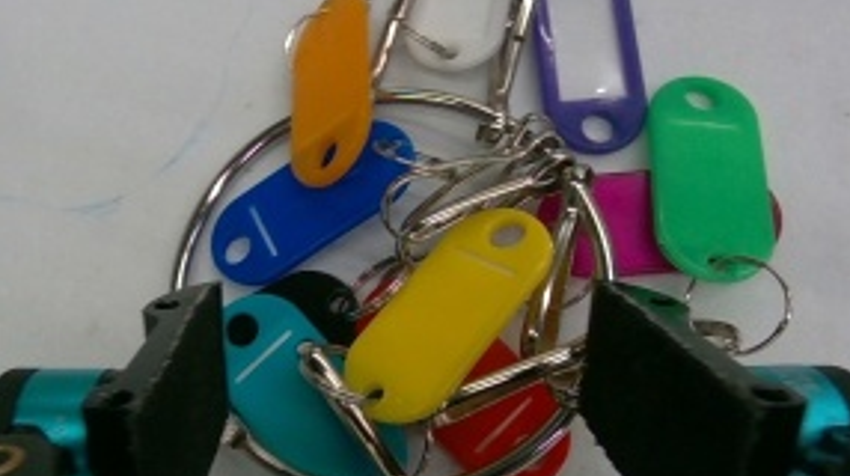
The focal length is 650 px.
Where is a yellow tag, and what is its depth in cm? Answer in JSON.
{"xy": [450, 310], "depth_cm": 11.3}
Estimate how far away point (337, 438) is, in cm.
11.7
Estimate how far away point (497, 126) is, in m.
0.131
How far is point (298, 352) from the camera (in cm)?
11.3
